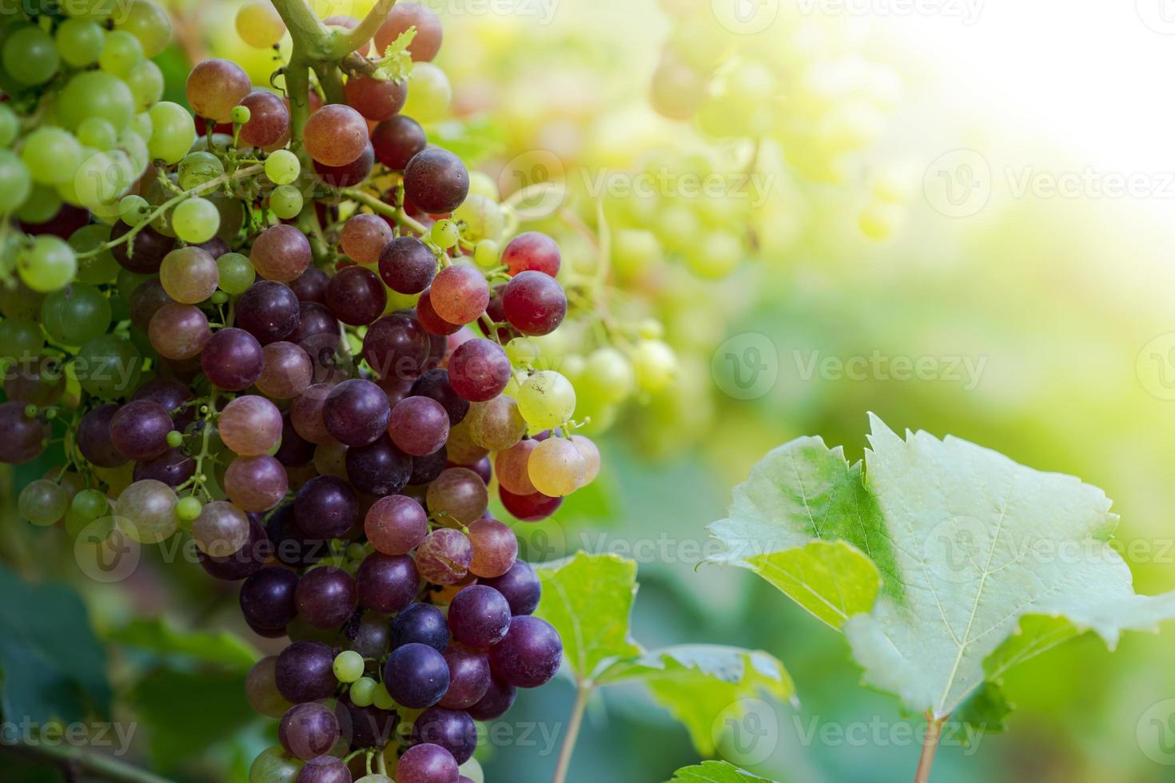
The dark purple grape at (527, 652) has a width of 0.016 m.
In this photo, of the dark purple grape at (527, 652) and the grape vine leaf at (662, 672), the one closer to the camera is the dark purple grape.
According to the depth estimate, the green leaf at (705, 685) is 0.379 m from the camera.
